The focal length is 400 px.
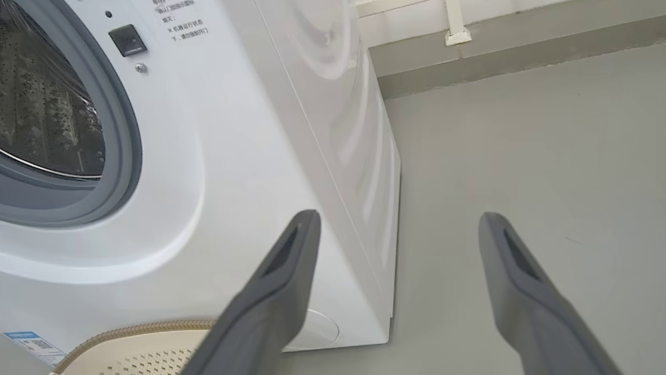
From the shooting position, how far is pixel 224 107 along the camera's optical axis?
1.054ft

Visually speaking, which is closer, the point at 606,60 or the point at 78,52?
the point at 78,52

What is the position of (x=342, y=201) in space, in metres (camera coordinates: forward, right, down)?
(0.430, 0.012, 0.015)

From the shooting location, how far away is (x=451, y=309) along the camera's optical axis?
0.528 metres

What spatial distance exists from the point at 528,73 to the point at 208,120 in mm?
884

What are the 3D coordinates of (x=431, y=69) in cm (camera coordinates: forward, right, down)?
(97.6, 25.2, -30.0)

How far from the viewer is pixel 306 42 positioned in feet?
1.303

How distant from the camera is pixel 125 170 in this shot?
1.338ft

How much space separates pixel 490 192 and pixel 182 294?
0.494m

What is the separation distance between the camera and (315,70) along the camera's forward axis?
0.408 meters

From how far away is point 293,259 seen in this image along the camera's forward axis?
0.089 meters

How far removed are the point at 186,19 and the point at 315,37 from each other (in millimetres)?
169

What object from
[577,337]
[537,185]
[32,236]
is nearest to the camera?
[577,337]

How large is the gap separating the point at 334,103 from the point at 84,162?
337 mm

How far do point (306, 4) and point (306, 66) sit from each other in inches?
3.03

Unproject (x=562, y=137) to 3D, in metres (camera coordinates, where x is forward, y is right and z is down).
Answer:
(0.708, 0.442, -0.094)

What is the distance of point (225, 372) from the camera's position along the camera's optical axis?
66 millimetres

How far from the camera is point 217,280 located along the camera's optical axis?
0.467 m

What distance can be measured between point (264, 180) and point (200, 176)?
6.0cm

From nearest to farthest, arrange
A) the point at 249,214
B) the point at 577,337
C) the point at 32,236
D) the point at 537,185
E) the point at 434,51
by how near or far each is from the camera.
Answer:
the point at 577,337, the point at 249,214, the point at 32,236, the point at 537,185, the point at 434,51

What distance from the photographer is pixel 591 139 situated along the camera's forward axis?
2.214ft

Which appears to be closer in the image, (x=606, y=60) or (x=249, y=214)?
(x=249, y=214)

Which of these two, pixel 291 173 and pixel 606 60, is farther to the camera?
pixel 606 60
